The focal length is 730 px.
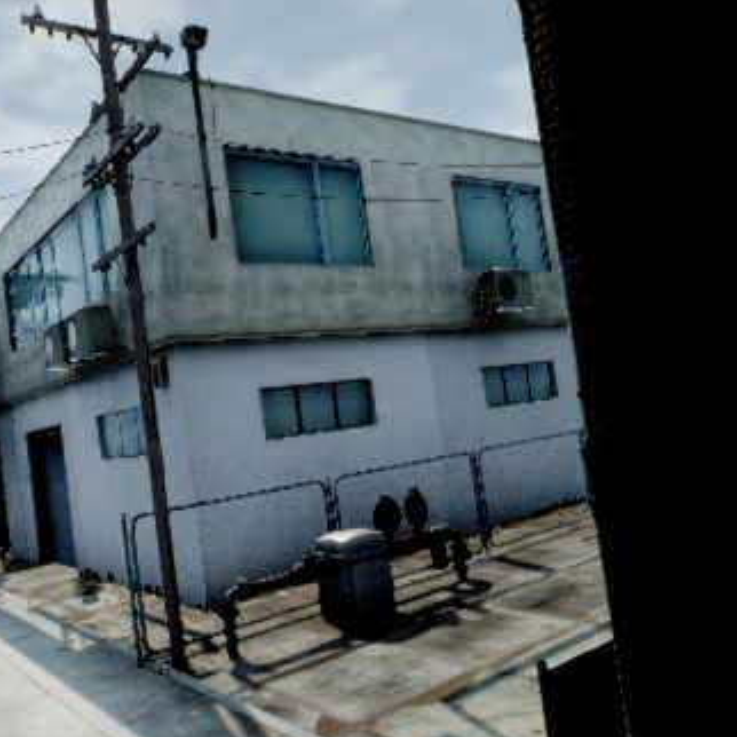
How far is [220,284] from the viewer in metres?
13.7

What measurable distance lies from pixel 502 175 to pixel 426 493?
8721mm

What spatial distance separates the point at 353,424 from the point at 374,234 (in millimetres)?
4269

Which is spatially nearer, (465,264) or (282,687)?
(282,687)

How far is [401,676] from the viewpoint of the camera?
29.1 feet

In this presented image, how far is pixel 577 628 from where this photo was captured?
10020mm

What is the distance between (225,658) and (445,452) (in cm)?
823

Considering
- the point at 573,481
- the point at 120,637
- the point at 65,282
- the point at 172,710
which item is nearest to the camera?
the point at 172,710

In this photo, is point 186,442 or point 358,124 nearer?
point 186,442

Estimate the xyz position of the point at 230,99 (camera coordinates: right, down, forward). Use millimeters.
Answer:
(-2782, -5348, 14442)

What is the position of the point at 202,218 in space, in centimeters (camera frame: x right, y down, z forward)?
(-317, -285, 1368)

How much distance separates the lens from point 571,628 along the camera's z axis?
10.0m

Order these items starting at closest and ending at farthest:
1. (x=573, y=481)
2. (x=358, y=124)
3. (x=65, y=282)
(x=358, y=124)
(x=65, y=282)
(x=573, y=481)

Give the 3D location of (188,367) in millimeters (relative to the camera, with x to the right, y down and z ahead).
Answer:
(-3335, -31, 13250)

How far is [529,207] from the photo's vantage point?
2058 cm

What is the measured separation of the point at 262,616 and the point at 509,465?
841cm

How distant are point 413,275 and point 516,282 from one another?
281 centimetres

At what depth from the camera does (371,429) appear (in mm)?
15887

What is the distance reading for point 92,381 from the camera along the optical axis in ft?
54.1

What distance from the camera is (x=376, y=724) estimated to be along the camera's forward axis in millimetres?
7579

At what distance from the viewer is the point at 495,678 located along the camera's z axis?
335 inches

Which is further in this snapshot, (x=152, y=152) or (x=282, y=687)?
(x=152, y=152)

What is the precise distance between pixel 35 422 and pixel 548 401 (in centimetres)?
1432
